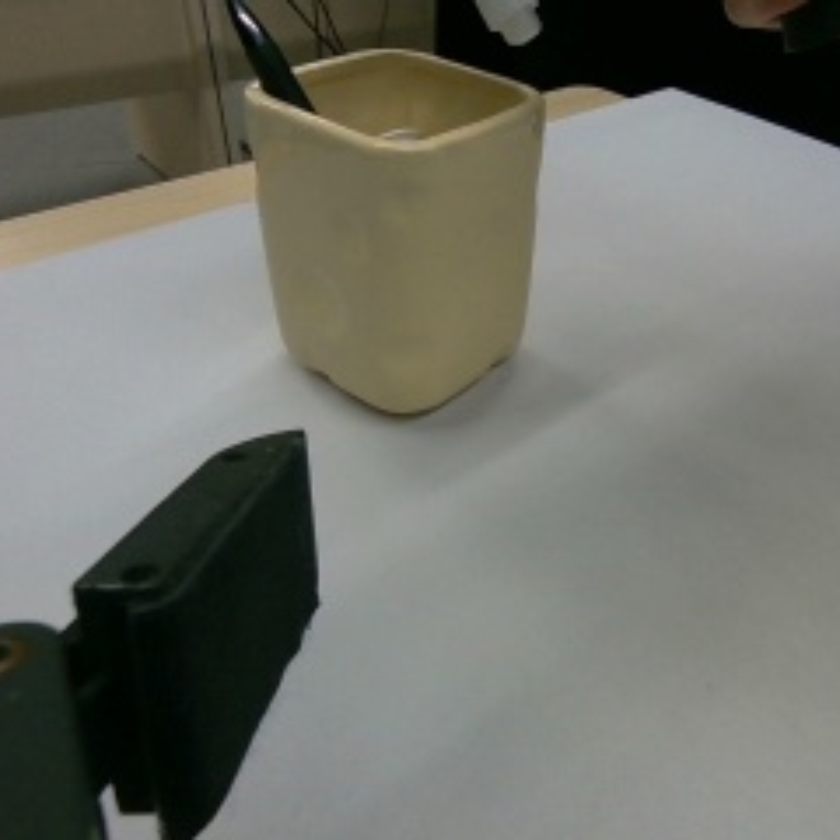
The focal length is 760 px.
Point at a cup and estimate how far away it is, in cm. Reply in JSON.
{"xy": [397, 176], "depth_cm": 24.1}
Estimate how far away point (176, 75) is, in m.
1.50
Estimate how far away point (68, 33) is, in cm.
135.9
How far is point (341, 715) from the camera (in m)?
0.21
